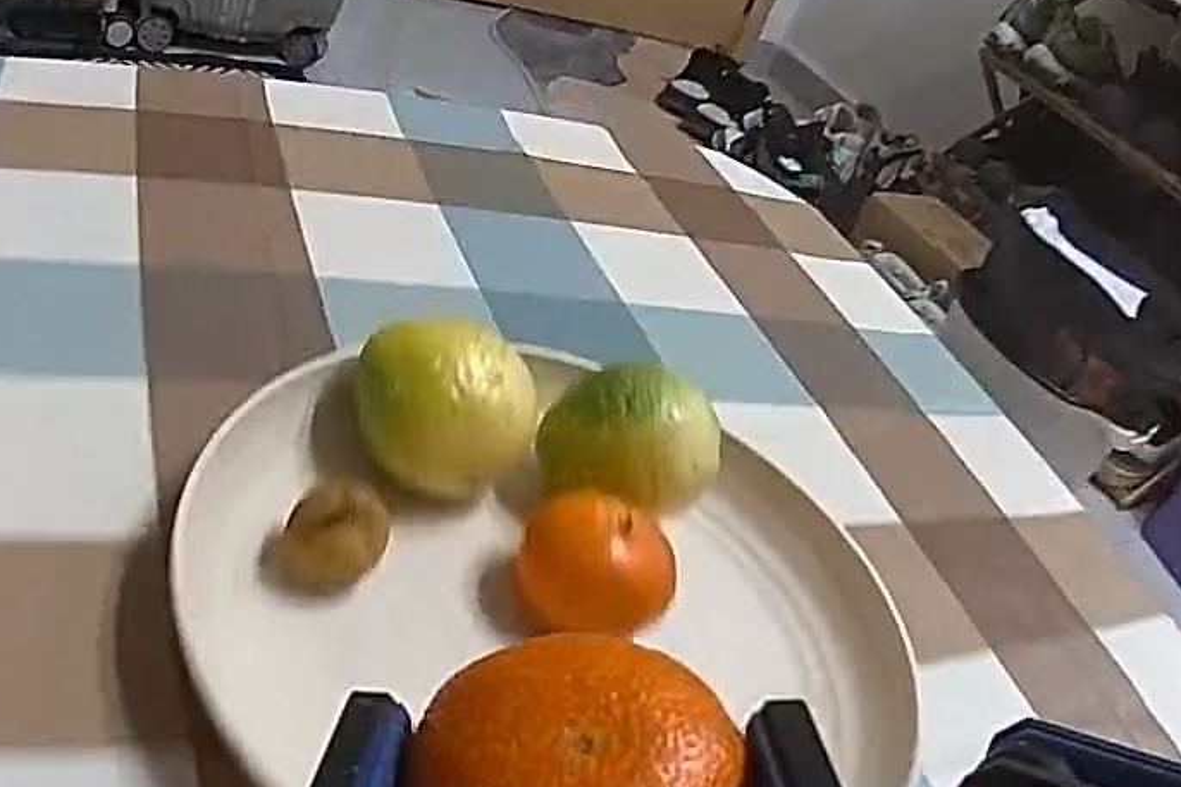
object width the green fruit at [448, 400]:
4.9 cm
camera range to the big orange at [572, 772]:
10.7 cm
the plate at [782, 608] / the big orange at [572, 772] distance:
21.9 cm
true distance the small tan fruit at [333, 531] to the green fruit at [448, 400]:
4.8 cm
